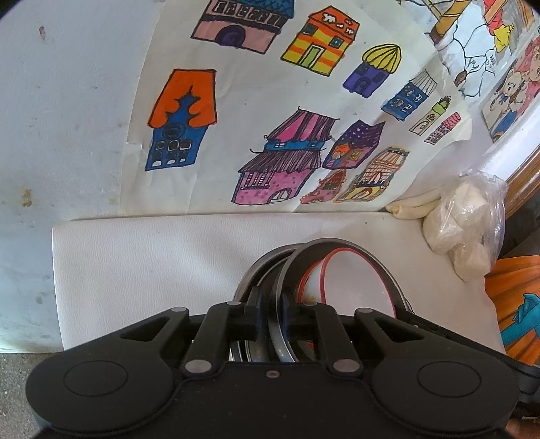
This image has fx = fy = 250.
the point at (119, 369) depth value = 5.1 centimeters.
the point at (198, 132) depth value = 15.1 centimeters.
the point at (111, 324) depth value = 13.9 centimeters.
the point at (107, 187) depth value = 15.3 centimeters.
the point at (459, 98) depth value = 20.1 centimeters.
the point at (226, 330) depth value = 8.3 centimeters.
